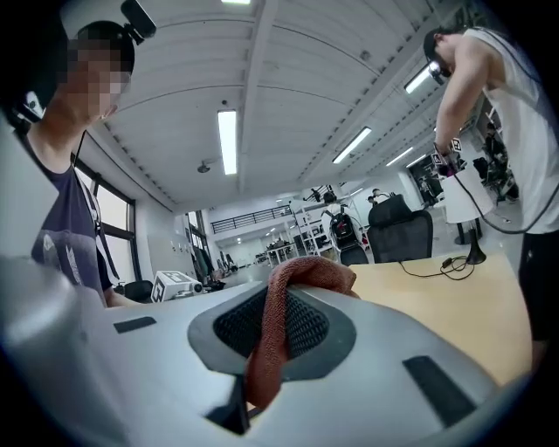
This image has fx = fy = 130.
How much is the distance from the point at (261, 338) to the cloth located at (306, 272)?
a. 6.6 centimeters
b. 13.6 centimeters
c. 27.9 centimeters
a.
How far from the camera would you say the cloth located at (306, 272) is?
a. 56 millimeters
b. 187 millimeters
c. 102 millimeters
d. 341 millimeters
c.
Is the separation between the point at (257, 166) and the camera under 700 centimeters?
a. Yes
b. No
a.
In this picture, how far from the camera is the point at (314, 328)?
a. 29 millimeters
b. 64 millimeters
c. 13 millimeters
b.
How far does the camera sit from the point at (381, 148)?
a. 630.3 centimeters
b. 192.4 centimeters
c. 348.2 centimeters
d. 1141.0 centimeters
c.
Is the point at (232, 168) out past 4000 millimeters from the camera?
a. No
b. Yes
a.
